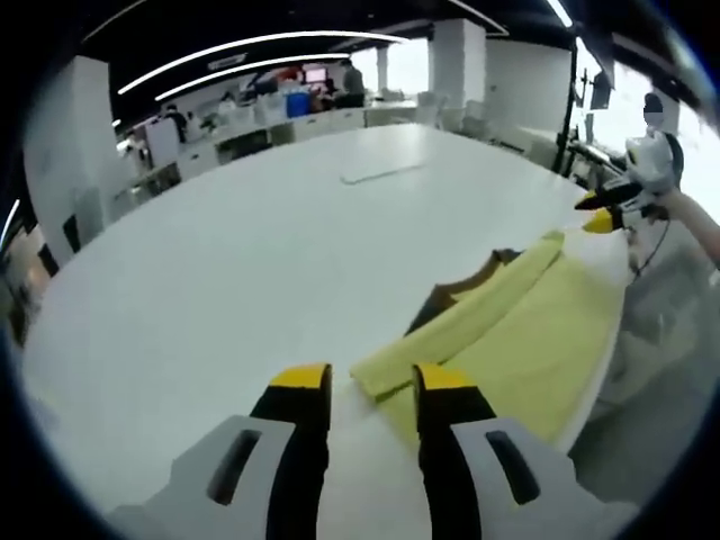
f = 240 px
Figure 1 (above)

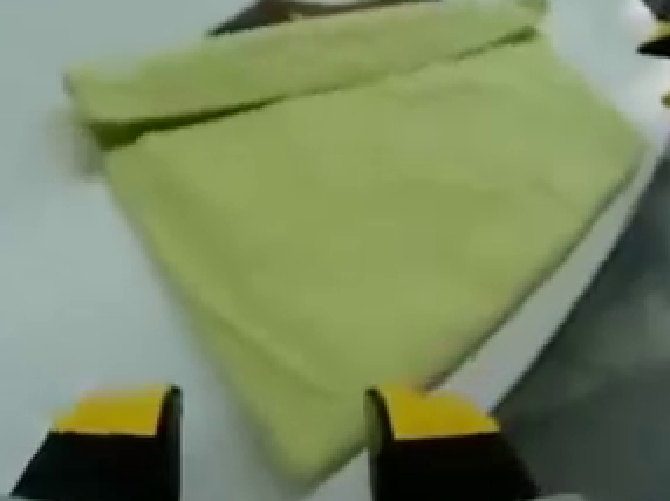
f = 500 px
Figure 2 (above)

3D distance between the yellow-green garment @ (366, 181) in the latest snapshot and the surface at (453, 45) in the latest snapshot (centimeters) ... 15
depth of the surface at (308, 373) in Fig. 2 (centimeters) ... 17
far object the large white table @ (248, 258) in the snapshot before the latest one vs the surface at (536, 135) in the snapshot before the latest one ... surface at (536, 135) in the snapshot before the latest one
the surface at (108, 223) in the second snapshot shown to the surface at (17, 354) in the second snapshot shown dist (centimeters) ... 6
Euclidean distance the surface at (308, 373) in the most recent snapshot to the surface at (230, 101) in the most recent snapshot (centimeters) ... 12
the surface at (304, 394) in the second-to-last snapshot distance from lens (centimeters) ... 8
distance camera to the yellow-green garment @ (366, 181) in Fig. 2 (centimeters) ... 22
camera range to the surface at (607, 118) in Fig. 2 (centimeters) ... 35
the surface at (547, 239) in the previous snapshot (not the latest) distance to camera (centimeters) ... 31
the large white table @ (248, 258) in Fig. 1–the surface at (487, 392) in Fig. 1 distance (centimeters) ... 35
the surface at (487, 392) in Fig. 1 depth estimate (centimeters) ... 17
